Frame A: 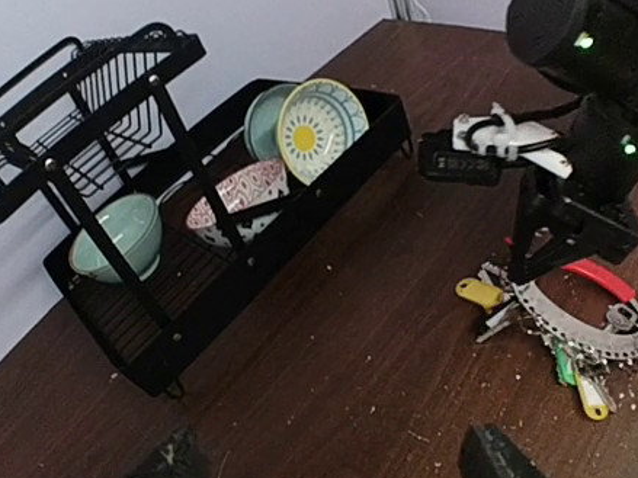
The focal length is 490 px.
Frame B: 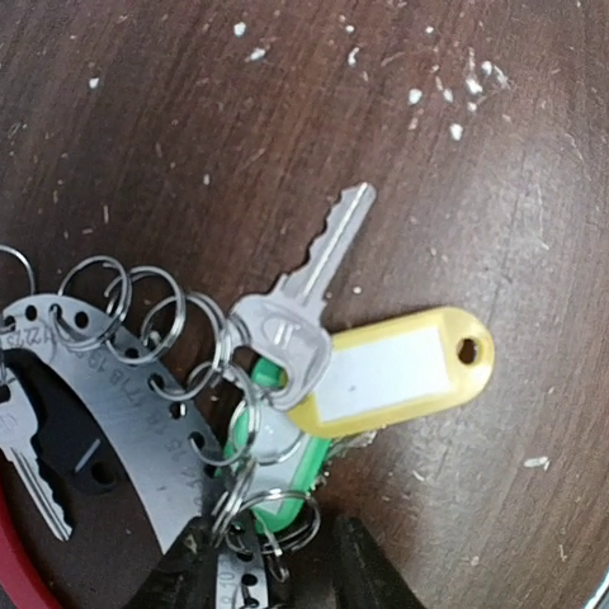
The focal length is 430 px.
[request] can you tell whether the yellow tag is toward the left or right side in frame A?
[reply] Right
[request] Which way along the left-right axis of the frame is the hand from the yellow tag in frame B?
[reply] Left
